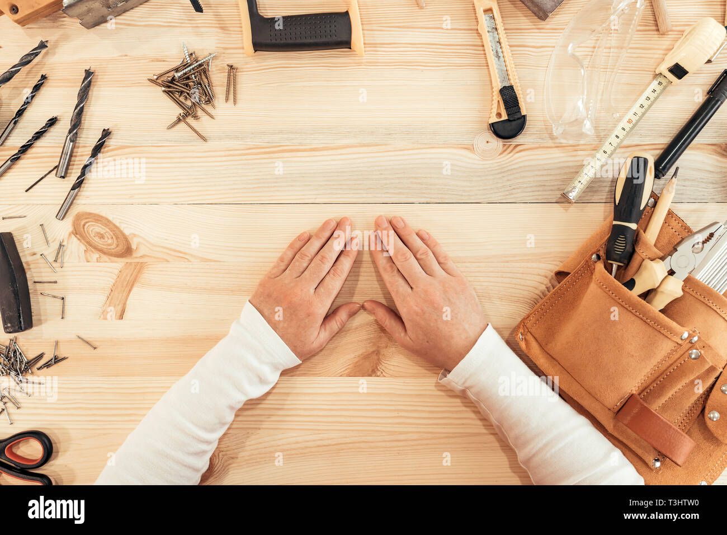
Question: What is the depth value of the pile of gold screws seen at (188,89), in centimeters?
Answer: 54.3 centimeters

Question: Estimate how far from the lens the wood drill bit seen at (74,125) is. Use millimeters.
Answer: 542 millimeters

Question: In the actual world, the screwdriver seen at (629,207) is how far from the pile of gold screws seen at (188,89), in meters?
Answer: 0.474 meters

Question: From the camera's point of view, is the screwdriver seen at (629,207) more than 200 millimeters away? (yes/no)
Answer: yes

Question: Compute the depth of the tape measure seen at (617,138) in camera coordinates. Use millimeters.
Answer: 537 millimeters

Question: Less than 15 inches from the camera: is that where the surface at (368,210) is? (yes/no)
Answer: no

